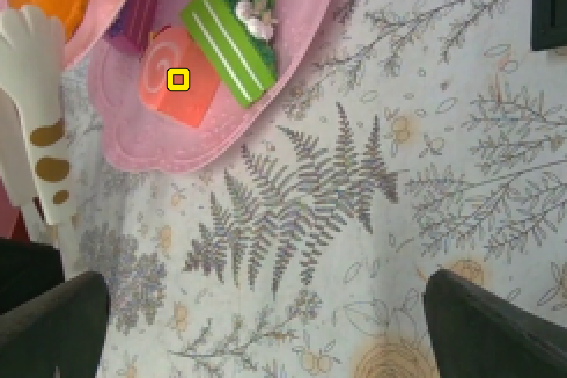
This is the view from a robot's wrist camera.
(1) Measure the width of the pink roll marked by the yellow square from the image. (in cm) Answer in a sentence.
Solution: I'd say 5.5 cm.
